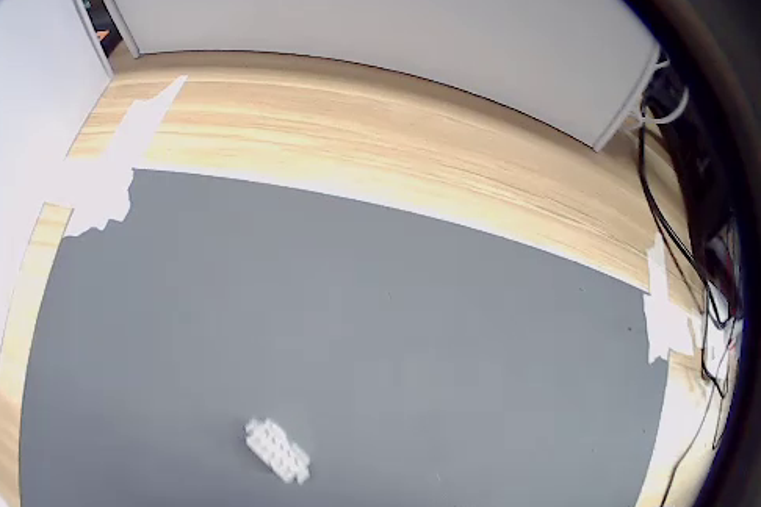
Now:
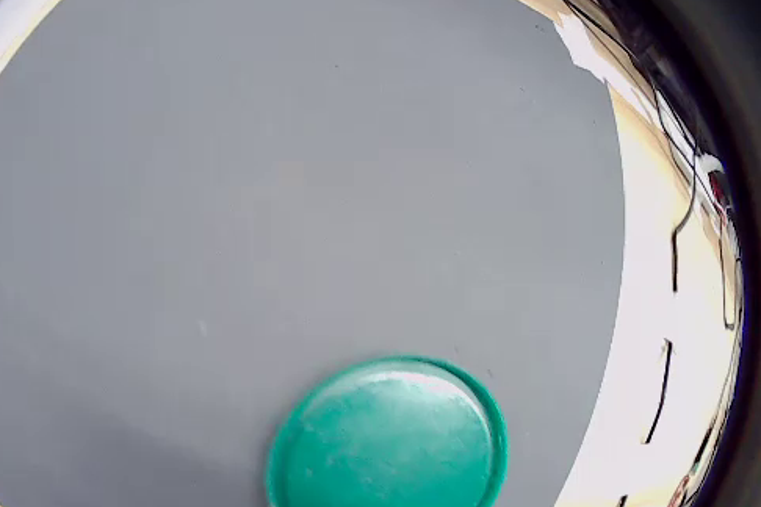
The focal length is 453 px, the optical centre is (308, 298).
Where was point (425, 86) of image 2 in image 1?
[525, 506]
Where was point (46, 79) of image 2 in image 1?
[126, 480]
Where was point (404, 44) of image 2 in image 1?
[518, 463]
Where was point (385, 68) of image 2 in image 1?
[499, 501]
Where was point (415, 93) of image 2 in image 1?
out of view
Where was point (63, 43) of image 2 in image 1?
[116, 419]
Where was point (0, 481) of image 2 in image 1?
out of view
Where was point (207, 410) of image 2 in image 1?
out of view
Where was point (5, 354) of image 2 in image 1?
out of view
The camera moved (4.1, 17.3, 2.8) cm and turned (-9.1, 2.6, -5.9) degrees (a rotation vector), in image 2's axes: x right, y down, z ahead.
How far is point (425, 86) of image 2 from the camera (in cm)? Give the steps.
In image 1: (525, 506)
Lens distortion: too large to triangulate
Depth by eye ≈ 15.6 cm
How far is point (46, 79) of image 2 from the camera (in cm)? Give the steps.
In image 1: (126, 480)
Lens distortion: too large to triangulate
Depth by eye ≈ 16.0 cm
